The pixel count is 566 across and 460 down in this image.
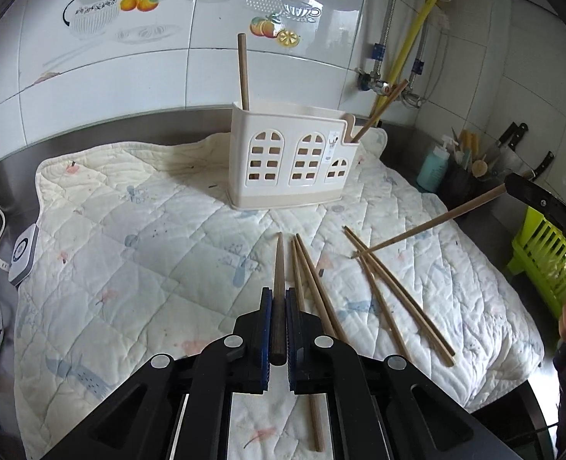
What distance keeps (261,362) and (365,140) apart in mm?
571

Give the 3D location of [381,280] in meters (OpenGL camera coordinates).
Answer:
(0.124, -0.062, -0.275)

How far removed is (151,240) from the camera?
0.849 feet

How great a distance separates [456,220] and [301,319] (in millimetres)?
558

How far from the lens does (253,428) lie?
0.14 metres

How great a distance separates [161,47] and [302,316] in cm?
41.4

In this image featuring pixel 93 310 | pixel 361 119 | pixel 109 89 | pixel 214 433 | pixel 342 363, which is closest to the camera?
pixel 214 433

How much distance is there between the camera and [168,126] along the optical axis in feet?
1.09

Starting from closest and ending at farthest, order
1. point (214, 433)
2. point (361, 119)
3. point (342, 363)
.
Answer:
point (214, 433)
point (342, 363)
point (361, 119)

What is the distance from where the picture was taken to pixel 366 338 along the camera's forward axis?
21.2 centimetres

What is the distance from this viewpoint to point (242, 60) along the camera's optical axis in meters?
0.19

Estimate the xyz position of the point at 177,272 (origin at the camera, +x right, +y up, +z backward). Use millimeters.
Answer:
(-114, -45, -234)

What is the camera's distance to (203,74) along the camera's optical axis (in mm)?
322

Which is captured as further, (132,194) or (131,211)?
(132,194)

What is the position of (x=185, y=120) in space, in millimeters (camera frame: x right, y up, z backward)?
(-162, 184, -342)

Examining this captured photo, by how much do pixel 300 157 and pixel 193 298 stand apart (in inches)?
8.68

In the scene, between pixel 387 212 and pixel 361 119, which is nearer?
pixel 387 212

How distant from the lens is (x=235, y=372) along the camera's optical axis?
67mm

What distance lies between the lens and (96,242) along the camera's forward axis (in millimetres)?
235

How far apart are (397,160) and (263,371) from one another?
73.3 centimetres

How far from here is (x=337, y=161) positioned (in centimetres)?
34.2

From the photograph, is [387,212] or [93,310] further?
[387,212]

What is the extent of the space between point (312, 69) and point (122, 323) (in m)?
0.51
